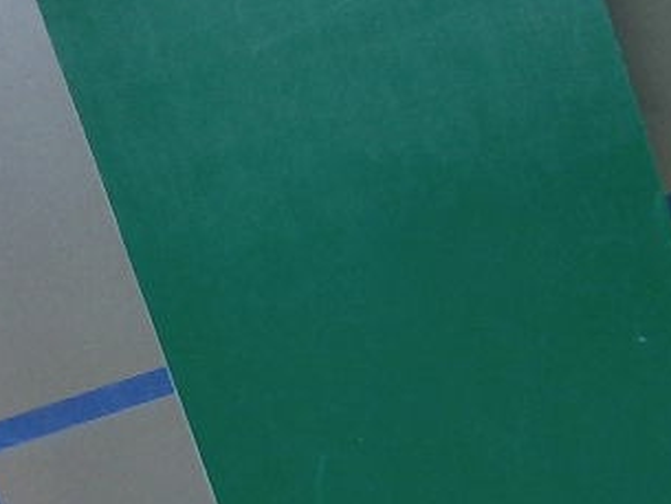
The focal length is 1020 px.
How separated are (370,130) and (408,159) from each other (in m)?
0.013

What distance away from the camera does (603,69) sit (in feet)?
0.931

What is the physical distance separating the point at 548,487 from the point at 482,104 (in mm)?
111

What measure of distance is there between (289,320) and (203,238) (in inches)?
1.29

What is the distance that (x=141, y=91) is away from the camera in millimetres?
281

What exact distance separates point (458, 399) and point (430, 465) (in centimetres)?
2.1

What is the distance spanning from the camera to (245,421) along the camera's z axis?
0.939 feet

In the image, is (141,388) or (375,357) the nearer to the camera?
(375,357)

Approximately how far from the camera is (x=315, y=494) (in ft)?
0.946

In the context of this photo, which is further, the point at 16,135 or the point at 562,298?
the point at 16,135

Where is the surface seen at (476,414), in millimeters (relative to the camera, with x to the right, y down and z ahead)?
(40, 46, 289)

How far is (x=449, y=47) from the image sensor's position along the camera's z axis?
0.929 feet

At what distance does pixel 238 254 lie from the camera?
0.284m

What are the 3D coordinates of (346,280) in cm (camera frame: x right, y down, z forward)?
(0.3, 0.8, 28.6)

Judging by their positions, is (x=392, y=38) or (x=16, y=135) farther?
(x=16, y=135)

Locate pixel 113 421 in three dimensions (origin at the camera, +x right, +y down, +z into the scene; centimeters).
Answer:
(-7.7, 5.9, 35.7)

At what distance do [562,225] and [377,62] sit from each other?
6.9 cm

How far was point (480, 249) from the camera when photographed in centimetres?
28.7

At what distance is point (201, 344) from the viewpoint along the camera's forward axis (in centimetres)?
28.5

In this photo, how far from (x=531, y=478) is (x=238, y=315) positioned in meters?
0.095

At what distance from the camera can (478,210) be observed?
28.6 centimetres
